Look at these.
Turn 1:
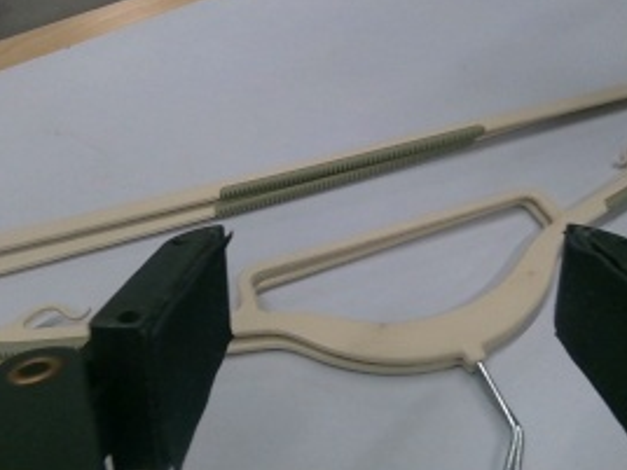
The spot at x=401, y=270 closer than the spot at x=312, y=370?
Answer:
No
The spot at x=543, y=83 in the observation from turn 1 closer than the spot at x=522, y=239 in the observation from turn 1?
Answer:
No
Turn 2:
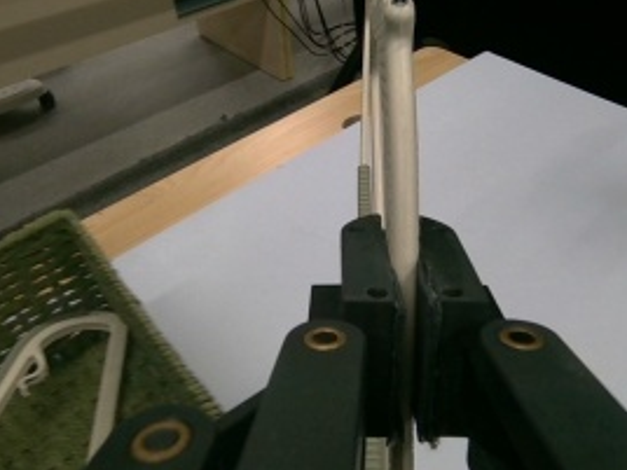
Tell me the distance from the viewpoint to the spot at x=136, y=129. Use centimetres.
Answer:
Around 170.8 centimeters
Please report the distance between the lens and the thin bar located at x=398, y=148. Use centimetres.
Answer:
Around 8.2 centimeters
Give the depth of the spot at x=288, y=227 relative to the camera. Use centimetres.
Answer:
Around 50.0 centimeters
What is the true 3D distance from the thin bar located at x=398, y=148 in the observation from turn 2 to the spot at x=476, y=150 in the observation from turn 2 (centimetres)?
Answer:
Around 52.9 centimeters
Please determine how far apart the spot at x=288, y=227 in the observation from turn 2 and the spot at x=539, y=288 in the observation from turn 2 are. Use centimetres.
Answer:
Around 23.7 centimeters
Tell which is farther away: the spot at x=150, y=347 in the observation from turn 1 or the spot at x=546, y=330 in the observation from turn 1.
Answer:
The spot at x=546, y=330 in the observation from turn 1
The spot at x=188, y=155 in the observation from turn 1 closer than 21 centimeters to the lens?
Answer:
No
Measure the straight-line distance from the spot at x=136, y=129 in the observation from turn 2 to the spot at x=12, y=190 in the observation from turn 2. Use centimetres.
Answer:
Around 41.1 centimeters
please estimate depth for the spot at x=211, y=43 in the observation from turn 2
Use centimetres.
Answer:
Around 212.1 centimeters
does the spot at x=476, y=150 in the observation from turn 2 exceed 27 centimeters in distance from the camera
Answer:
Yes
